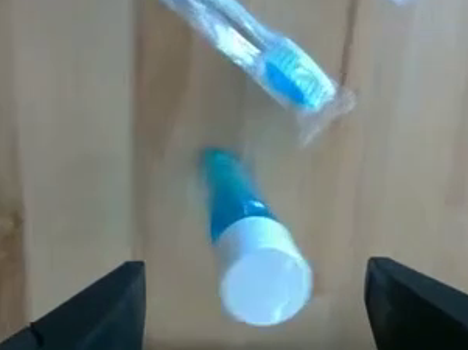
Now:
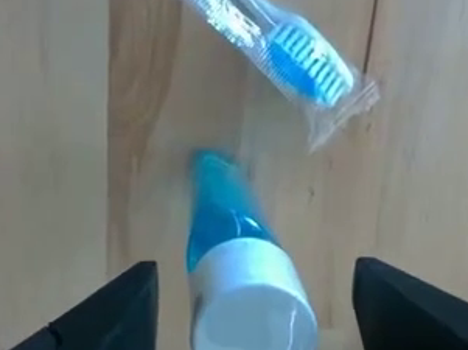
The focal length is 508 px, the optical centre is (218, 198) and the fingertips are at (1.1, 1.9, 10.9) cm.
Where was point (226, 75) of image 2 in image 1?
[230, 87]
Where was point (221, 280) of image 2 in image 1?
[238, 249]
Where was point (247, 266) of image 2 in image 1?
[257, 238]
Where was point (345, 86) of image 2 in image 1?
[328, 95]
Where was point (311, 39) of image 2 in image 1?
[299, 58]
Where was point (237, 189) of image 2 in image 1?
[242, 178]
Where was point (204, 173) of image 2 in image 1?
[216, 167]
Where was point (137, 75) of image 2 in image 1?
[156, 89]
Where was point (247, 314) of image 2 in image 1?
[262, 273]
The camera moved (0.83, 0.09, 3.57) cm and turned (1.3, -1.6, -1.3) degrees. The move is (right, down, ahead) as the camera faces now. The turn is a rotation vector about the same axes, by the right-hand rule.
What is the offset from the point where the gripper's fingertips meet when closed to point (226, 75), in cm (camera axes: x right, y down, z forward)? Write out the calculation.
In image 1: (230, 87)
Lens distortion: small
Corrected for the turn = (230, 87) rotated by (-1.3, 1.6, 1.3) degrees = (246, 99)
Shift in y = 99 - 75 = 24 px
Pixels from centre = 99 - 198 = -99 px
Depth = (focal length * move down - pixels from centre * move ahead) / shift = (508 * 0.09 - (-99) * 3.57) / 24 = (45.72 - (-353.43)) / 24 = 399.15 / 24 = 16.6 cm
Right of the camera = (x - centre x) * depth / focal length = (226 - 218) * 16.6 / 508 = 0.3 cm
Down from the camera = (y - centre y) * depth / focal length = (75 - 198) * 16.6 / 508 = -4.0 cm
Offset = (right, down, depth) - fingertips = (0.3, -4.0, 16.6) - (1.1, 1.9, 10.9) = (-0.8, -5.9, 5.7) cm
Between the fingers? no
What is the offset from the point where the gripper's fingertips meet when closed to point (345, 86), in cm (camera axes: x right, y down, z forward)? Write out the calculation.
In image 1: (328, 95)
Lens distortion: small
Corrected for the turn = (328, 95) rotated by (-1.3, 1.6, 1.3) degrees = (345, 109)
Shift in y = 109 - 86 = 23 px
Pixels from centre = 109 - 198 = -89 px
Depth = (focal length * move down - pixels from centre * move ahead) / shift = (508 * 0.09 - (-89) * 3.57) / 23 = (45.72 - (-317.73)) / 23 = 363.45 / 23 = 15.8 cm
Right of the camera = (x - centre x) * depth / focal length = (345 - 218) * 15.8 / 508 = 4.0 cm
Down from the camera = (y - centre y) * depth / focal length = (86 - 198) * 15.8 / 508 = -3.5 cm
Offset = (right, down, depth) - fingertips = (4.0, -3.5, 15.8) - (1.1, 1.9, 10.9) = (2.9, -5.4, 4.9) cm
Between the fingers? no
